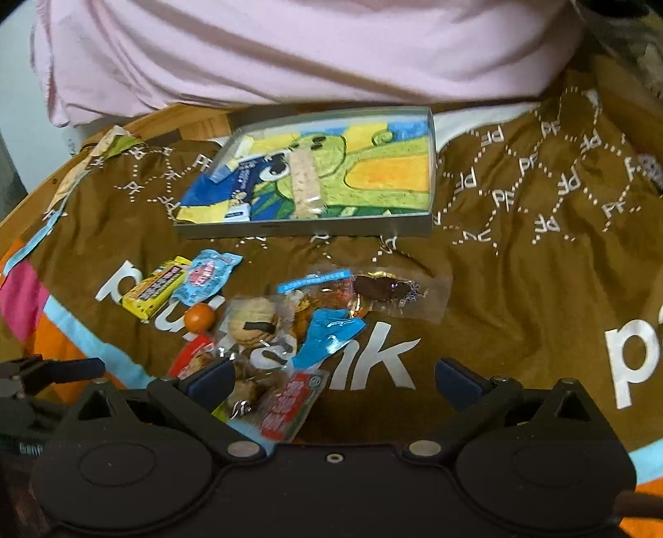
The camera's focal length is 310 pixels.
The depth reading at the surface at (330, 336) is 25.3 cm.
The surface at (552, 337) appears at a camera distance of 19.0 cm.
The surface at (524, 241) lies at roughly 25.9 cm from the camera.
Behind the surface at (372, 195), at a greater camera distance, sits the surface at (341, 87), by 6.4 cm.
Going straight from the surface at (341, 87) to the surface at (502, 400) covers 51.4 cm.
